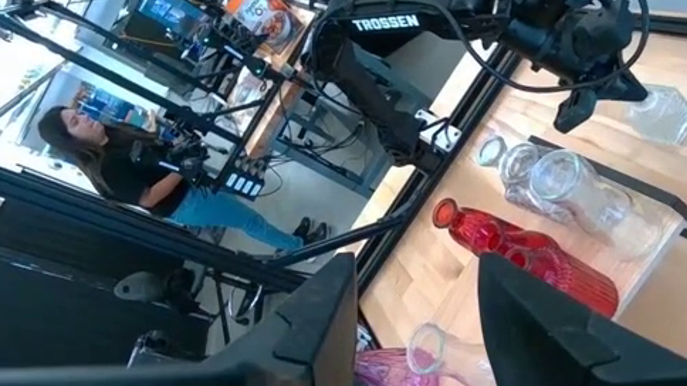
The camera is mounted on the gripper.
Operator: In this picture, how far from the camera is pixel (146,229)? Report lengths in mm. Answer in a sentence.
Robot: That's 825 mm.
Operator: What's the distance from my viewpoint to pixel (562,108)? Report lengths in mm. Answer in a sentence.
Robot: The depth is 569 mm.
Operator: How far from pixel (596,236) is pixel (620,331)? Report lengths in mm. Tell me briefly.
Robot: Just about 458 mm.
Operator: Judging by depth only, is pixel (620,331) nearer to the viewer than pixel (558,97)?
Robot: yes
Operator: Checking: how far is pixel (388,122) from my camera right now? Report lengths in mm. Tell me briefly.
Robot: Looks like 831 mm.
Operator: How far is pixel (596,236) from me, looking through this camera? Report lengths in mm. Tell me briefly.
Robot: Roughly 462 mm from the viewpoint.
